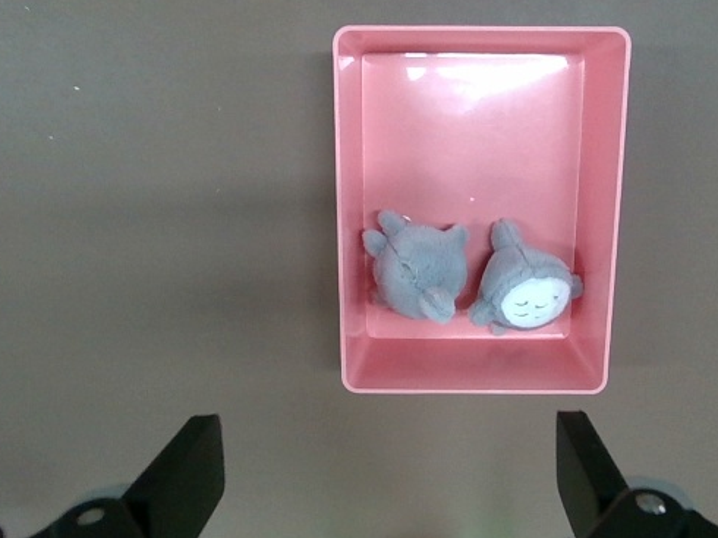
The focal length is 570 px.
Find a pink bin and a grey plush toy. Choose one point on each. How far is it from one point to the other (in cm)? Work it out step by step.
Pink bin: at (471, 126), depth ≈ 56.7 cm
Grey plush toy: at (418, 258), depth ≈ 52.9 cm
Offset across the image ≈ 13.9 cm
Depth offset = 56.7 - 52.9 = 3.8 cm
Distance = √(offset across the image² + depth offset²) = √(13.9² + 3.8²) = 14.4 cm
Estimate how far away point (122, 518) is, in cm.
10.4
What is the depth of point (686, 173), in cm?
57.3
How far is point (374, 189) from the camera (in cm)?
58.1
